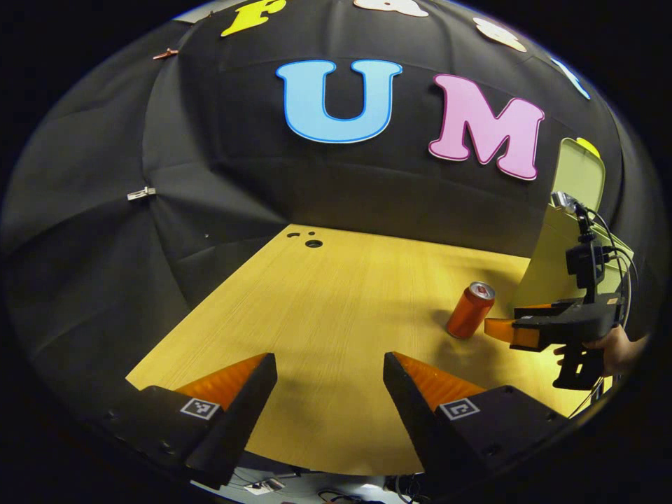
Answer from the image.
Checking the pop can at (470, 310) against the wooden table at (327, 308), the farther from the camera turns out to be the wooden table.
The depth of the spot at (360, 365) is 30.2 cm.
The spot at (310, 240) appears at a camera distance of 70.5 cm.
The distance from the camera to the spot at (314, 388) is 25.6 cm.
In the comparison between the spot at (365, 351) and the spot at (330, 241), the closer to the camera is the spot at (365, 351).
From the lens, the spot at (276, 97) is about 47.4 cm away.
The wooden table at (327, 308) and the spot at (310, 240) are 33.4 cm apart.
